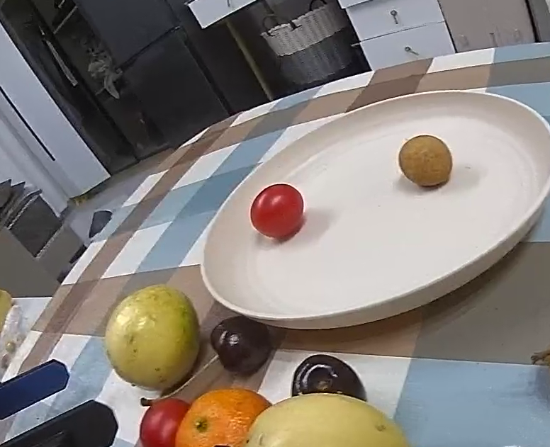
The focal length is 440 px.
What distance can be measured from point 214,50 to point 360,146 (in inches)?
73.27

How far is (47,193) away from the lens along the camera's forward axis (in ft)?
11.044

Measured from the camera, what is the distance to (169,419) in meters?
0.159

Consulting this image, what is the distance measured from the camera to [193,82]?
2055 millimetres

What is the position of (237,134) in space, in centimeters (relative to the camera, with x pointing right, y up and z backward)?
(-4.7, 10.6, -51.1)

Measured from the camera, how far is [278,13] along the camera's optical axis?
2.013 metres

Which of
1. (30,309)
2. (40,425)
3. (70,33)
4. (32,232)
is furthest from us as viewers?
(70,33)

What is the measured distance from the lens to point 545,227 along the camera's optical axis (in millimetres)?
168

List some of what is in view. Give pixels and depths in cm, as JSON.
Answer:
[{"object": "cream plate", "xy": [489, 253], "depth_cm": 13.8}]

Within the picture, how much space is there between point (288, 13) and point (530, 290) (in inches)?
86.51

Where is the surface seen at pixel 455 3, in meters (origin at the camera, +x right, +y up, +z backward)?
(0.560, 0.820, -1.312)

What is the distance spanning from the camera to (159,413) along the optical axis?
0.531ft

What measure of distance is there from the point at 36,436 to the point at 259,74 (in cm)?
206.0

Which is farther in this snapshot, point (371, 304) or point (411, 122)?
point (411, 122)

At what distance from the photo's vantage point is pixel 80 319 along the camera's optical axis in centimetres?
35.9

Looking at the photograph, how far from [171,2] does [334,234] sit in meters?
1.962

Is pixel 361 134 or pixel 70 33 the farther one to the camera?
pixel 70 33

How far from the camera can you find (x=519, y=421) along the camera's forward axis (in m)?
0.109
